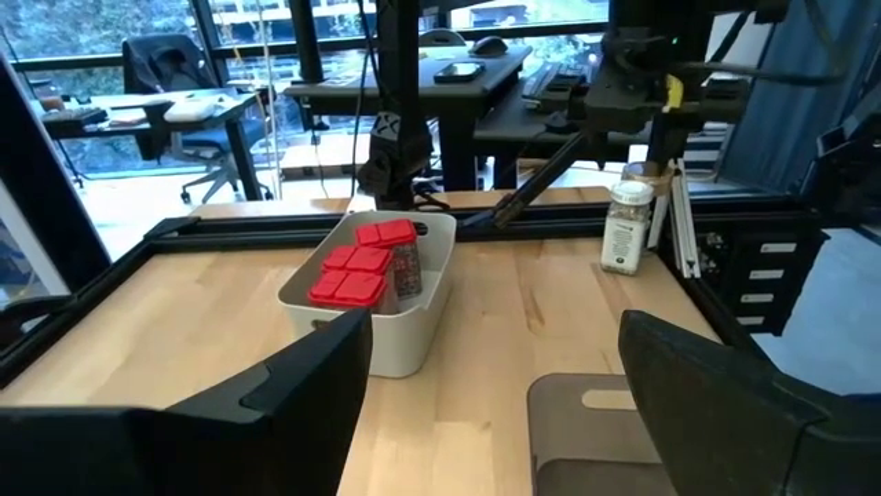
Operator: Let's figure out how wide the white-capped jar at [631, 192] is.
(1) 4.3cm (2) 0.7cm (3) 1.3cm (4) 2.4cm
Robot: 1
